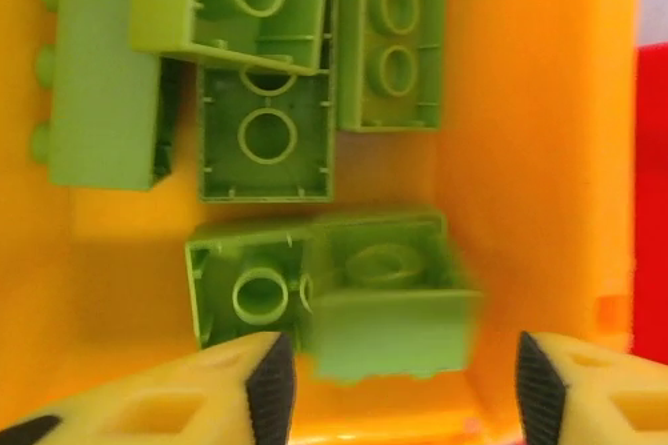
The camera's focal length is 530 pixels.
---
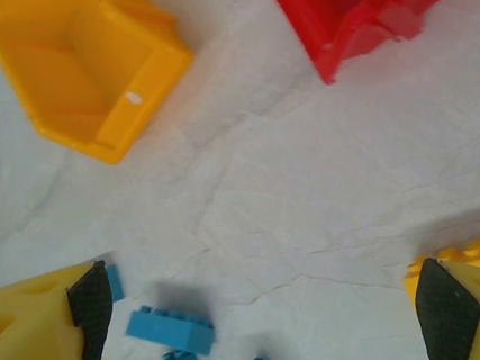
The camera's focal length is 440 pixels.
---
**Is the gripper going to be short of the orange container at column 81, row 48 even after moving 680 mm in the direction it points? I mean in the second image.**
No.

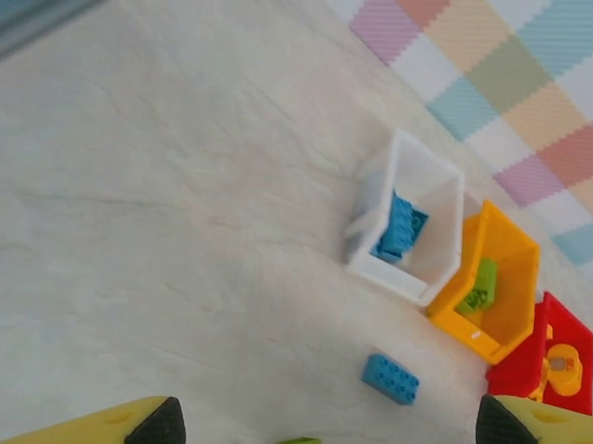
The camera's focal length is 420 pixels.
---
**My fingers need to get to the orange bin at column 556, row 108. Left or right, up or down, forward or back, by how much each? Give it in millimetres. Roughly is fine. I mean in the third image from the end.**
It's 28 mm to the right, 39 mm up and 24 mm forward.

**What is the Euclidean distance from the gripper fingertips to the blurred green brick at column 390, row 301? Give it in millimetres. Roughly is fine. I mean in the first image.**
That's about 20 mm.

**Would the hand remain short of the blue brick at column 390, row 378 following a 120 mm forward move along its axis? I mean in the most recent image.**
Yes.

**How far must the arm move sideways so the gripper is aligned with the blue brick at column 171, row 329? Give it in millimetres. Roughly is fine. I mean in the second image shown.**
Probably 65 mm to the left.

